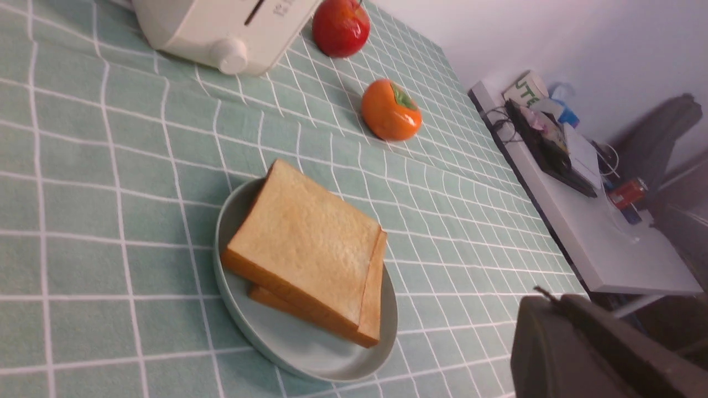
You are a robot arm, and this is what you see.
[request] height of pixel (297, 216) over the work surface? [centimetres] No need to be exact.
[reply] About 4cm
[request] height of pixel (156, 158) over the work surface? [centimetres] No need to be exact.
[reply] About 0cm
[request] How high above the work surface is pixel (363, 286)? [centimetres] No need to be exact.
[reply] About 4cm
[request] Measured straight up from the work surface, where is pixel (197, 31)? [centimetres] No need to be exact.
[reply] About 5cm
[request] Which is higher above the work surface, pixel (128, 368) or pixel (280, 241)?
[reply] Pixel (280, 241)
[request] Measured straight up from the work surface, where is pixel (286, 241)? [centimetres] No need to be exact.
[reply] About 3cm
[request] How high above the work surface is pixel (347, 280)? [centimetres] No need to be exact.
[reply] About 4cm
